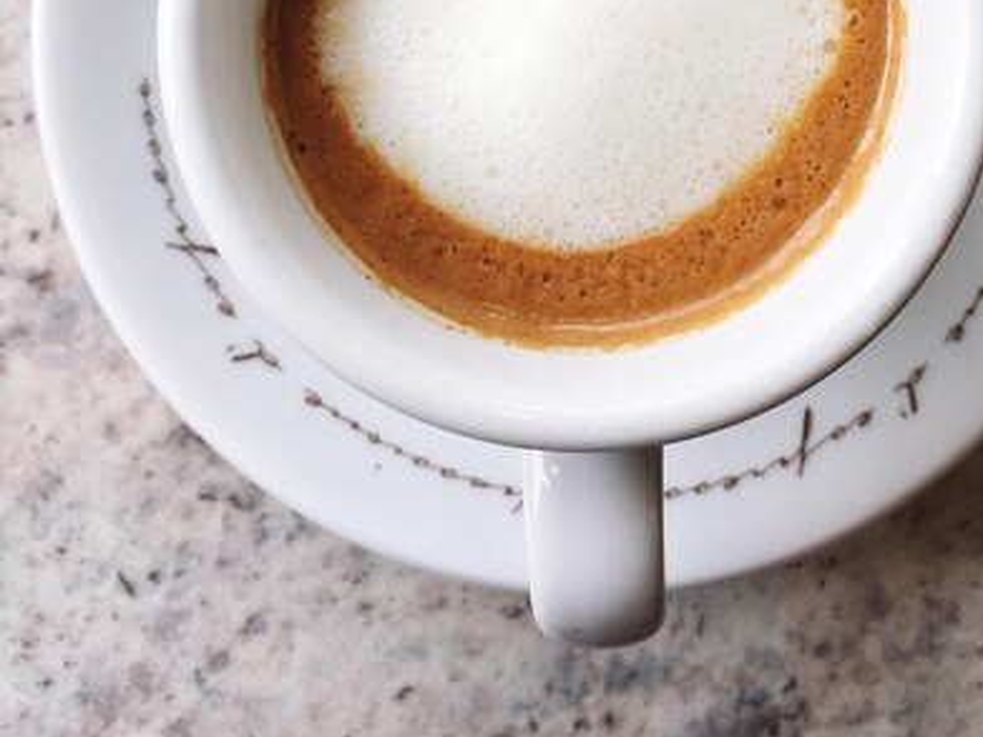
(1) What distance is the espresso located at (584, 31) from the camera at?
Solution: Approximately 25.8 centimeters
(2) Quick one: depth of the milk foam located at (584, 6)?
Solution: Approximately 25.8 centimeters
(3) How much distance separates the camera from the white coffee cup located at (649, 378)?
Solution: Approximately 25.1 centimeters
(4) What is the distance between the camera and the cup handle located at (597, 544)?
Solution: Approximately 24.5 centimeters
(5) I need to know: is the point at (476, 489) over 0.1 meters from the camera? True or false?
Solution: True
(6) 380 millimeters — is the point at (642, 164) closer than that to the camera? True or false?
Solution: True
